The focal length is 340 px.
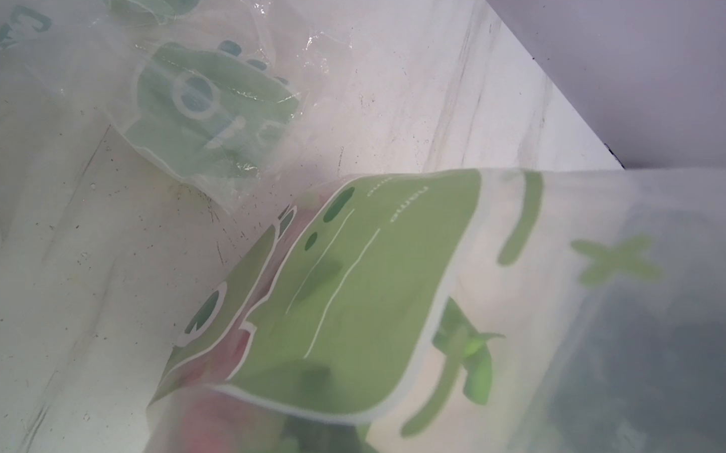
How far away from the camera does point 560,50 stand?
0.54 meters

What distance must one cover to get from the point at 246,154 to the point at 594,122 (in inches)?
22.02

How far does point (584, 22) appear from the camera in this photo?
50.1cm

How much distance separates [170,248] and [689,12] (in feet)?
2.06

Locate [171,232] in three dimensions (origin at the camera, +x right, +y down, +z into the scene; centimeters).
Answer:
(-16.7, 0.5, 27.8)

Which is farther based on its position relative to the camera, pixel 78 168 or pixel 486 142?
pixel 486 142

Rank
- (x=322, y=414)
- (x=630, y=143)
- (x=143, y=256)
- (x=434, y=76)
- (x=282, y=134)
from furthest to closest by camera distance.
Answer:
(x=630, y=143)
(x=434, y=76)
(x=282, y=134)
(x=143, y=256)
(x=322, y=414)

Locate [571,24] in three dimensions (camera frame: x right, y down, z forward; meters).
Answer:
(0.297, -0.276, 0.511)

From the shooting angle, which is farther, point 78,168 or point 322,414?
point 78,168

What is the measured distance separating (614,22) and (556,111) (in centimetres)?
12.5

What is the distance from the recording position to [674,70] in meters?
0.48

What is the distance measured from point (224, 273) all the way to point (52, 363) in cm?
13.4

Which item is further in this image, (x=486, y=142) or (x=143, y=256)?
(x=486, y=142)

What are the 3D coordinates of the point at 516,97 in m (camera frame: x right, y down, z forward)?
(0.205, -0.166, 0.479)

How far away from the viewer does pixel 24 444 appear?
0.719 feet

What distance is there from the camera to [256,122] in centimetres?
32.4

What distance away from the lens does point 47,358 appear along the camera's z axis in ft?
0.76

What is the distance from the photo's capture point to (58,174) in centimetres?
24.8

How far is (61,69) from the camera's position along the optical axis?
10.17 inches

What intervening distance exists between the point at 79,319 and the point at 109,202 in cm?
8.9

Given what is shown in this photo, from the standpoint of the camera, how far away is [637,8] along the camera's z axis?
1.507ft

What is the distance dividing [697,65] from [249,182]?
1.856 ft

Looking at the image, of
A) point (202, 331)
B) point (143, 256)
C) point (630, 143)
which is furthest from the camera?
point (630, 143)
